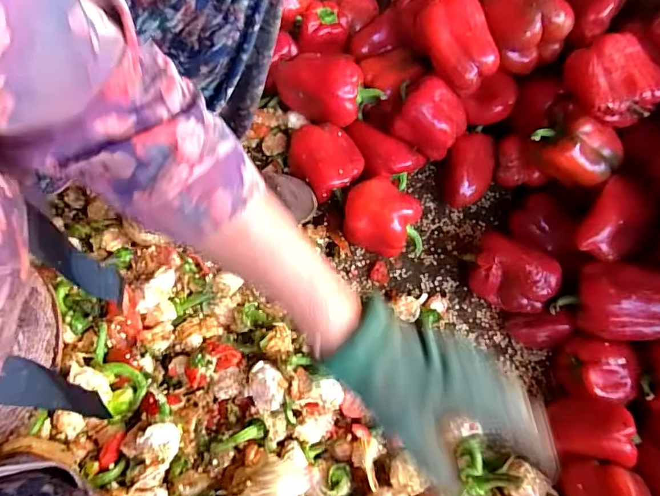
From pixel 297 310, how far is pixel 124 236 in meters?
0.374

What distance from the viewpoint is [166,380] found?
481mm

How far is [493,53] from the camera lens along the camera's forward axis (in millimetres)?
480

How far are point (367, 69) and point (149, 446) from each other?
0.494 m

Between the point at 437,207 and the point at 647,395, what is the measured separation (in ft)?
0.988

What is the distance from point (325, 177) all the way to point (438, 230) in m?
0.161

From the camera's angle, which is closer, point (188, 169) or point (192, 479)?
point (188, 169)

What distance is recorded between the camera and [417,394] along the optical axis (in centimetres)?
25.4

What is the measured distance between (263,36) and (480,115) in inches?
11.47

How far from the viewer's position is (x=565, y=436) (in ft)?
1.373

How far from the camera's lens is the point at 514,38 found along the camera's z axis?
47.7 cm

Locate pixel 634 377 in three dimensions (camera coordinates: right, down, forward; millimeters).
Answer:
(286, 122, 422)

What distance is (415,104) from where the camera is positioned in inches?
20.08

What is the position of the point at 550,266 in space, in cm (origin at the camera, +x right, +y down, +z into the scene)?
(23.0, 1.9, 46.8)

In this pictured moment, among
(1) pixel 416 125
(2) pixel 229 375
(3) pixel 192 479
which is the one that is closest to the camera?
(3) pixel 192 479

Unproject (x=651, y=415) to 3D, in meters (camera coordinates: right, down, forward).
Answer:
(0.293, 0.153, 0.410)

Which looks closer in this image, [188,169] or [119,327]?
[188,169]

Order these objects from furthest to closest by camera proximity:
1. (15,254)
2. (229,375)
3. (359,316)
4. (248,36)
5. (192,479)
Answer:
(229,375) > (192,479) > (248,36) > (359,316) > (15,254)

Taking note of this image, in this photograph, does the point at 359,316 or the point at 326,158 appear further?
the point at 326,158

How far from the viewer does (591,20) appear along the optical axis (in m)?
0.450

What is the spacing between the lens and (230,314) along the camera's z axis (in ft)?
1.700

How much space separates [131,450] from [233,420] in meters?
0.097

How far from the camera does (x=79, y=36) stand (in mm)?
177
